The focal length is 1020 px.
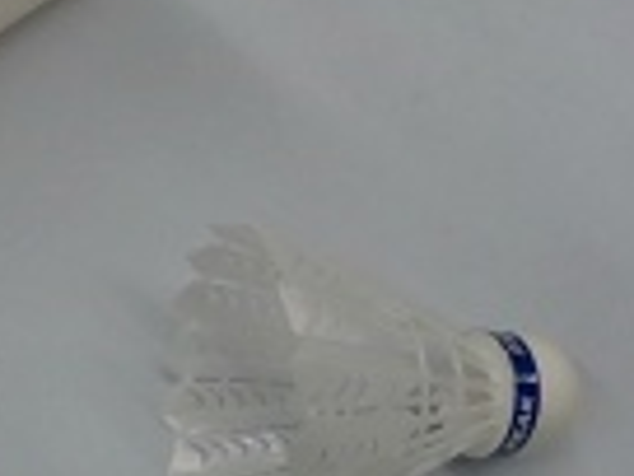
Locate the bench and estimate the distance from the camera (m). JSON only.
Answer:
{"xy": [510, 35], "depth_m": 0.286}

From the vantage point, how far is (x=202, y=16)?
273mm

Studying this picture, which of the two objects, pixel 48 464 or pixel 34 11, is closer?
pixel 48 464

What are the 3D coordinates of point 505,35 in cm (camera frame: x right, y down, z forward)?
(5.1, -5.5, 28.5)

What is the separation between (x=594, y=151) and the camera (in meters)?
0.267

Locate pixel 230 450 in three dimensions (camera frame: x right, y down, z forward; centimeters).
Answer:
(-1.8, 4.3, 20.4)

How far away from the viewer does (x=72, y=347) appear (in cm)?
21.5

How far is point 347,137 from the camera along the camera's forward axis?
0.846ft

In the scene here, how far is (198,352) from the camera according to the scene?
0.709ft

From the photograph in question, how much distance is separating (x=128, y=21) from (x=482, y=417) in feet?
0.468

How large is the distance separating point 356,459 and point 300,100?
102 millimetres

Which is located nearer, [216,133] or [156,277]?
[156,277]

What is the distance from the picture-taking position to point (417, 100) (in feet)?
0.878

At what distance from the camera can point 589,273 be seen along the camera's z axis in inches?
9.67

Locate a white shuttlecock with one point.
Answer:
[347,408]

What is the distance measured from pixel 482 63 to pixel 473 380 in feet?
0.372

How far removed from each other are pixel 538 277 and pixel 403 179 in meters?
0.041

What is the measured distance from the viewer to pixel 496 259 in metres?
0.244

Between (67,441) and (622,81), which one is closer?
(67,441)
